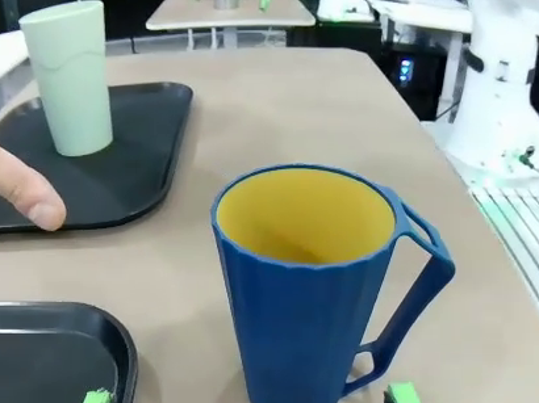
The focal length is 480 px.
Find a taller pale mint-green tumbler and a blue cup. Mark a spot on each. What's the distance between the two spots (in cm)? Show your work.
Taller pale mint-green tumbler: pixel (65, 33), depth: about 39.0 cm
Blue cup: pixel (308, 234), depth: about 23.6 cm
Gap across the image: about 29.0 cm
Depth gap = 39.0 - 23.6 = 15.4 cm
Total distance = sqrt(gap across the image^2 + depth gap^2) = sqrt(29.0^2 + 15.4^2) = 32.8 cm
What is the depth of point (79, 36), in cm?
40.0
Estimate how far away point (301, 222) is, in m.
0.233
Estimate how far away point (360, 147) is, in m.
0.492
